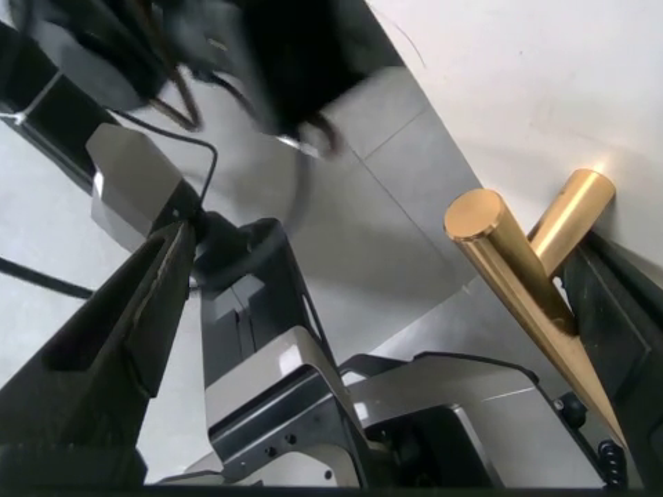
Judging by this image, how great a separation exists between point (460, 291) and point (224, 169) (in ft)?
1.764

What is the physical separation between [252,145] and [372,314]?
1.460 ft

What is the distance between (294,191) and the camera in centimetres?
70.5

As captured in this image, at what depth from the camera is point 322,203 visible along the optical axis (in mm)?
731

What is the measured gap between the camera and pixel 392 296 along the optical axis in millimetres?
901

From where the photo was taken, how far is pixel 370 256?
82.4 cm

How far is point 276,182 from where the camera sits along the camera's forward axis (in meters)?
0.689

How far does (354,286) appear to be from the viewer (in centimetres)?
86.7

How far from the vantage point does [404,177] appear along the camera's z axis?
720 mm

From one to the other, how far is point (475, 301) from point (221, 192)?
536 millimetres

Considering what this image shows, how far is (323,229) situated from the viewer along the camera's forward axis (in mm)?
768

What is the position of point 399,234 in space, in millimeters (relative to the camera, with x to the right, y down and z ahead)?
(121, -25, 802)

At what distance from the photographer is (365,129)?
64.7cm

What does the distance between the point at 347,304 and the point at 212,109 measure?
45.6cm

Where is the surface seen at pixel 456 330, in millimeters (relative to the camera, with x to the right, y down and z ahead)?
(248, 164, 899)

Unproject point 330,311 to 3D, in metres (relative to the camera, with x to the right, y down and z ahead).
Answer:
(-0.001, 0.124, 0.897)

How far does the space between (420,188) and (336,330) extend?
1.177 feet

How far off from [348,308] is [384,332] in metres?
0.118
